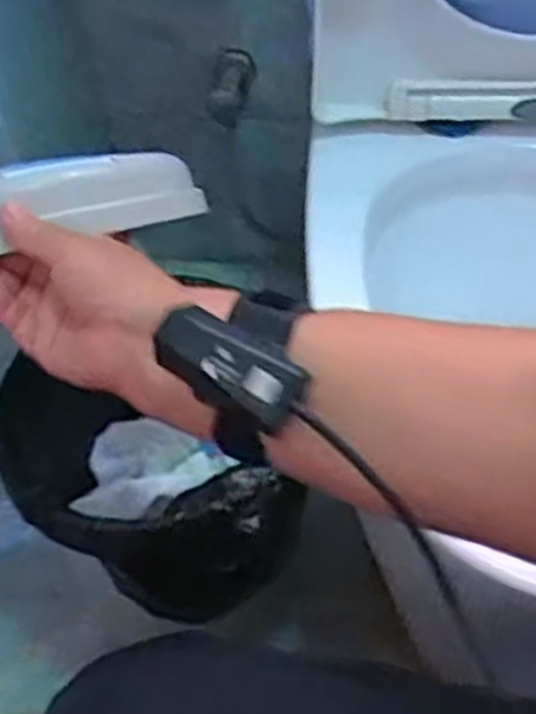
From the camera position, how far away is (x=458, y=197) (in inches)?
31.82

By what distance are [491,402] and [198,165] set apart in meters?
0.822

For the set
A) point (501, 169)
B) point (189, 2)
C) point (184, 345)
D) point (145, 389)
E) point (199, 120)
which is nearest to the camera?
point (184, 345)

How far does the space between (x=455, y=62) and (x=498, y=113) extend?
6.1cm

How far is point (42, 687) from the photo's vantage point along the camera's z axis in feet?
2.999

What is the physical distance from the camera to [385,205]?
81.5 cm

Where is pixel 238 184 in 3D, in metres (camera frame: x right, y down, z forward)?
(-0.038, -0.226, 1.167)

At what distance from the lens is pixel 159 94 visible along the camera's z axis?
3.604ft

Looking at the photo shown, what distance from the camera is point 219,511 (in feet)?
2.271

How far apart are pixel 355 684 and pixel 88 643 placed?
22.27 inches

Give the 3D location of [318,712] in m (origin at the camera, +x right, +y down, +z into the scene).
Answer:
(0.021, 0.147, 0.413)

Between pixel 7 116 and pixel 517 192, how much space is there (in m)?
0.484

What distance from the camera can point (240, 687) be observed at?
1.382 ft

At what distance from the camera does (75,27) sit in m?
1.015

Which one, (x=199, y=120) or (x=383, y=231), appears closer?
(x=383, y=231)

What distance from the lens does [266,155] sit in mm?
1156

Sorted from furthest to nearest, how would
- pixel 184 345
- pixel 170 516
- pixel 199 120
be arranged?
pixel 199 120 > pixel 170 516 > pixel 184 345

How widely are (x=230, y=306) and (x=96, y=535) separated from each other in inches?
11.41

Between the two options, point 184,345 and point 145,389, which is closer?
point 184,345

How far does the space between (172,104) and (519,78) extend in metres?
0.496

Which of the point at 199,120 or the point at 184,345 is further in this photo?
the point at 199,120

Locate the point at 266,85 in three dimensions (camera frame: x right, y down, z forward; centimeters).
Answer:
(-0.2, -34.2, 110.7)

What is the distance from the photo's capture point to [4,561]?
3.284 ft
